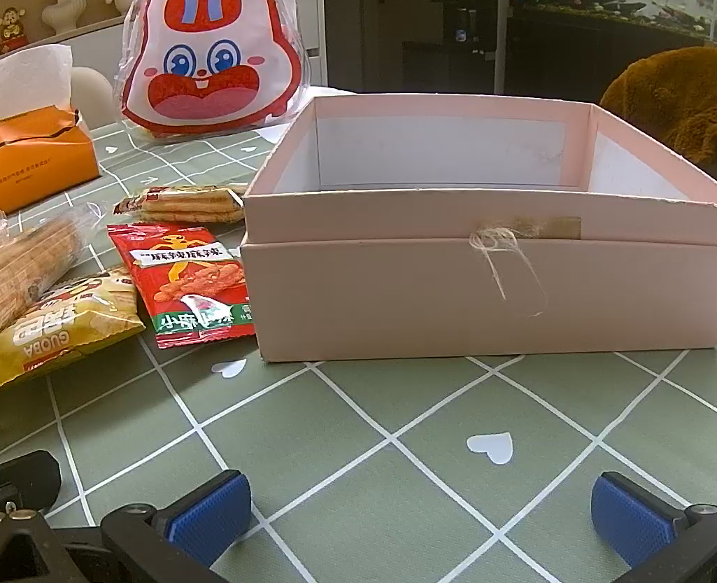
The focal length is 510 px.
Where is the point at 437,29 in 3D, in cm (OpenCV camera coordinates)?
(36.1, -134.6, 240.0)

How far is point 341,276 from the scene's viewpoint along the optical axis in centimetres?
18.3

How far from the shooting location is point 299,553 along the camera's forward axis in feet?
0.443

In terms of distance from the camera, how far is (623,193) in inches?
11.40

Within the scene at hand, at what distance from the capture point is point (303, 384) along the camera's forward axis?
0.640ft

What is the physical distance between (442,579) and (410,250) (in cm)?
10.6

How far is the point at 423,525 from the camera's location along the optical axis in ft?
0.459

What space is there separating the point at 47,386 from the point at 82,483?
0.228 feet

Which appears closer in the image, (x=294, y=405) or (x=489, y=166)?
(x=294, y=405)

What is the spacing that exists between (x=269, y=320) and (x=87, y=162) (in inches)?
15.37

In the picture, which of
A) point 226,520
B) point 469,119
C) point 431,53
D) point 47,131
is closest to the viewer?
point 226,520

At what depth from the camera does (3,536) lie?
6.6cm

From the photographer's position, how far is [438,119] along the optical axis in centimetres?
34.0

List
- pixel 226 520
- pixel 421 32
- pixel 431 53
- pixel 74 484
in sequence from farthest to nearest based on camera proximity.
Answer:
pixel 421 32 → pixel 431 53 → pixel 74 484 → pixel 226 520

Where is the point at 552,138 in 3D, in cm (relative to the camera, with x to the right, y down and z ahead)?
(13.4, -11.2, 34.3)

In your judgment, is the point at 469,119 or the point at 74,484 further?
the point at 469,119

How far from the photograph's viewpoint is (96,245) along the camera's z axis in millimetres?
333

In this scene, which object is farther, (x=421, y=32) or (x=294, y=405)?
(x=421, y=32)

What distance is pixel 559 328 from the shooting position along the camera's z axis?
192mm

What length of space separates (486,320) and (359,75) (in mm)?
3012

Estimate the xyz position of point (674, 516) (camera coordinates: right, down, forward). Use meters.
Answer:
(0.061, 0.043, 0.081)

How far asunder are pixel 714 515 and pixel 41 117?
1.903 feet

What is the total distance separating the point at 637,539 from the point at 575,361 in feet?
0.356
